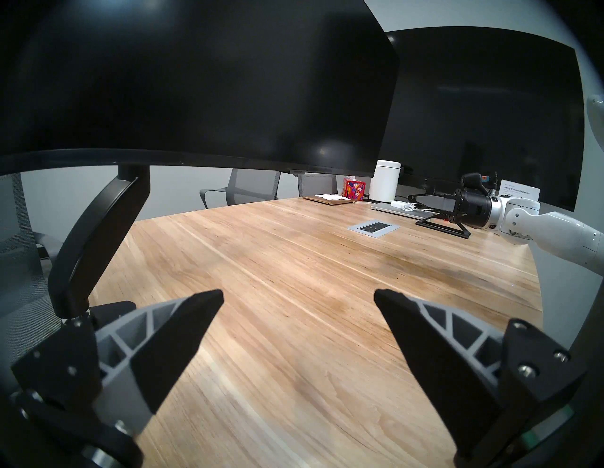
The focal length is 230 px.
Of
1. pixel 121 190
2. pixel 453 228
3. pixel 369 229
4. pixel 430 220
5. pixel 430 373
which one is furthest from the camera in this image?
pixel 430 220

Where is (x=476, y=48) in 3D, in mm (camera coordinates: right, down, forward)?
(1014, -1071, 1016)

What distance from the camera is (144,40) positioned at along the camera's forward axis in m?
0.159

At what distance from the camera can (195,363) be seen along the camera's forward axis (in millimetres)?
253

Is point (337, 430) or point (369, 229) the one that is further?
point (369, 229)

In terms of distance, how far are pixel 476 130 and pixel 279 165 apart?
138.7 centimetres

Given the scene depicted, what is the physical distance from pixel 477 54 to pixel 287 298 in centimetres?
166.4

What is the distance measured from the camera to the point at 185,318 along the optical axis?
0.258ft

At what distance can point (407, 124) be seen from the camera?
139.9cm

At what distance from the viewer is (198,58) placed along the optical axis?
0.205 m

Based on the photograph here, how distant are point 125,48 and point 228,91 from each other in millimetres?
116

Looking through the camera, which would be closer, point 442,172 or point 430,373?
point 430,373

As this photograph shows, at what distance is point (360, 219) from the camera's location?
982 millimetres

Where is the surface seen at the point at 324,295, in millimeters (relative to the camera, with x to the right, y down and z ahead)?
(43, 115, 418)

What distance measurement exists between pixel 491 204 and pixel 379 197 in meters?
1.013

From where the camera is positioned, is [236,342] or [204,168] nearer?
[236,342]

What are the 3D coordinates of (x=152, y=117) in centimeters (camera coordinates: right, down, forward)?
(-14.0, -10.9, 19.5)

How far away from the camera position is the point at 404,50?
51.17 inches

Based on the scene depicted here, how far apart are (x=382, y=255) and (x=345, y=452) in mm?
504

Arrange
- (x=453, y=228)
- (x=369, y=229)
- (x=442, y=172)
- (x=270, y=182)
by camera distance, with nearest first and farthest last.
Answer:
1. (x=369, y=229)
2. (x=453, y=228)
3. (x=442, y=172)
4. (x=270, y=182)

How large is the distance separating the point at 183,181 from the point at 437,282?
2.588 meters

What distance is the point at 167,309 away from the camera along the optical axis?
0.263 ft

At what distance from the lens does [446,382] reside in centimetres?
6.1
